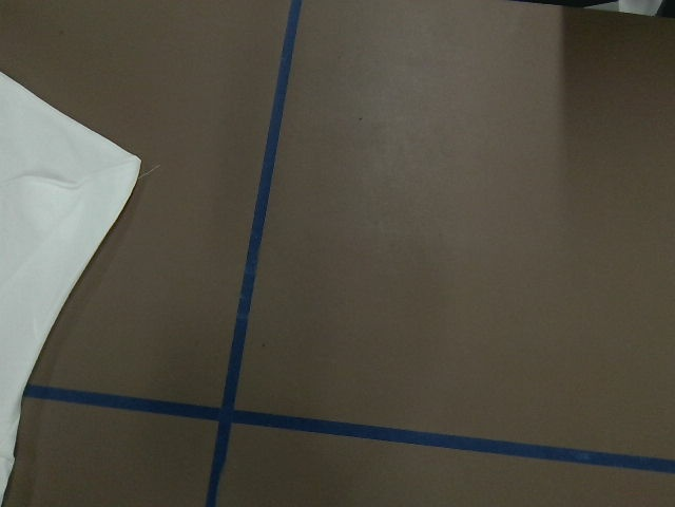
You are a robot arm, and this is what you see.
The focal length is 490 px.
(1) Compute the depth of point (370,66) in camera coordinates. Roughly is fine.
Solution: Around 45 centimetres.
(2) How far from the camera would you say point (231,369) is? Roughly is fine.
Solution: That's 39 centimetres.
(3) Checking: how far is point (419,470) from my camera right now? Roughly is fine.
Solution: Somewhere near 38 centimetres.
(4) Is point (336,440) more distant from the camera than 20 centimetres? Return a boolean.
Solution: true
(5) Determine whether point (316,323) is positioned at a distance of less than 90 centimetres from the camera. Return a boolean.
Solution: true
